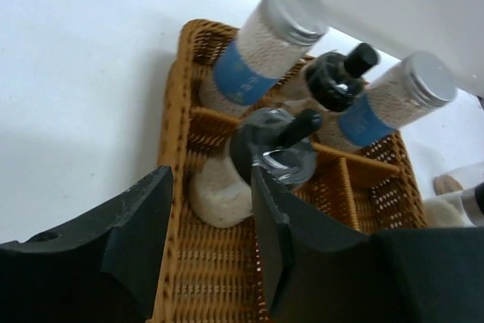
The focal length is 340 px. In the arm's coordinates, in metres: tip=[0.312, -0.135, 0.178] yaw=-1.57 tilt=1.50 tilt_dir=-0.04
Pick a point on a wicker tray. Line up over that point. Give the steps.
Wicker tray: at (209, 297)
Where the gripper would land: (119, 262)
Gap right in the image ~ 0.075 m
Gap up in the image ~ -0.021 m
Image right, in the arm's axes = (cos(yaw), sin(yaw)) = (cos(-1.57), sin(-1.57)) = (0.001, -1.000)
Image up, in the arm's axes = (-sin(yaw), cos(yaw)) = (1.000, 0.001)
Move = gap right * image right + gap up * image up = 0.075 * (0.001, -1.000) + (-0.021) * (1.000, 0.001) = (-0.021, -0.075) m
Goal = tip + move = (0.312, -0.135) + (-0.021, -0.075) = (0.291, -0.210) m
Length of the move = sqrt((-0.021)**2 + (-0.075)**2) = 0.078 m
Lined up before the move (within 0.02 m)? 0.078 >= 0.02, so no
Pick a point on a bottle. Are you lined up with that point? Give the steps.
Bottle: at (287, 23)
Where the gripper would land: (119, 262)
Gap right in the image ~ 0.064 m
Gap up in the image ~ 0.147 m
Image right, in the arm's axes = (cos(yaw), sin(yaw)) = (cos(-1.57), sin(-1.57)) = (0.001, -1.000)
Image up, in the arm's axes = (-sin(yaw), cos(yaw)) = (1.000, 0.001)
Move = gap right * image right + gap up * image up = 0.064 * (0.001, -1.000) + 0.147 * (1.000, 0.001) = (0.147, -0.064) m
Goal = tip + move = (0.312, -0.135) + (0.147, -0.064) = (0.459, -0.199) m
Length of the move = sqrt(0.147**2 + (-0.064)**2) = 0.160 m
Lined up (within 0.02 m)? 0.160 >= 0.02, so no
